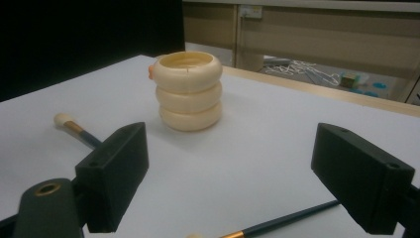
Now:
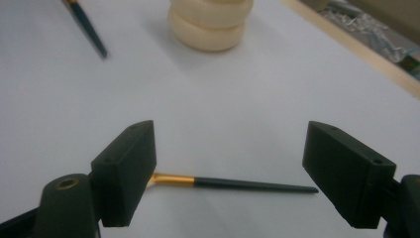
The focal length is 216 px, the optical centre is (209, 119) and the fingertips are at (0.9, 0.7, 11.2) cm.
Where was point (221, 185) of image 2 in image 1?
[265, 228]
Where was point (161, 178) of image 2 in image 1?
out of view
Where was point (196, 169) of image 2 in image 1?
[238, 223]
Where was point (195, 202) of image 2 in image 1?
out of view
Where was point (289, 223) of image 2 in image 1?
out of view
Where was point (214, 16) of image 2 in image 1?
[199, 102]
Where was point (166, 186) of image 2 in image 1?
out of view
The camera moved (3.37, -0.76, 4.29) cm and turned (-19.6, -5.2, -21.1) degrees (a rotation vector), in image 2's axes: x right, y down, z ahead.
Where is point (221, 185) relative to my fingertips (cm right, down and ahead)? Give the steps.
Match in image 1: (265, 228)
Lens distortion: small
With the camera's turn undone = (265, 228) rotated by (19.6, 5.2, 21.1) degrees = (252, 163)
Disparity in x = 252 - 221 = 31 px
Pixels from centre = 252 - 209 = 43 px
Depth = (focal length × move right - pixels from centre × move ahead) / disparity = (216 × 3.37 - 43 × 4.29) / 31 = (727.92 - 184.47) / 31 = 543.45 / 31 = 17.5 cm
Right of the camera = (x - centre x) × depth / focal length = (221 - 209) × 17.5 / 216 = 1.0 cm
Down from the camera = (y - centre y) × depth / focal length = (185 - 119) × 17.5 / 216 = 5.3 cm
From the fingertips = (right, down, depth) - fingertips = (1.0, 5.3, 17.5) - (0.9, 0.7, 11.2) = (0.1, 4.6, 6.3) cm
Between the fingers? no
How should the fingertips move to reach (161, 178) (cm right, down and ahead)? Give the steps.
Match in image 1: out of view, so can't triangulate
Depth by eye ≈ 16.6 cm
Right of the camera = (x - centre x) × depth / focal length = (161 - 209) × 16.6 / 216 = -3.7 cm
Down from the camera = (y - centre y) × depth / focal length = (178 - 119) × 16.6 / 216 = 4.5 cm
From the fingertips = (right, down, depth) - fingertips = (-3.7, 4.5, 16.6) - (0.9, 0.7, 11.2) = (-4.6, 3.8, 5.4) cm
Between the fingers? no
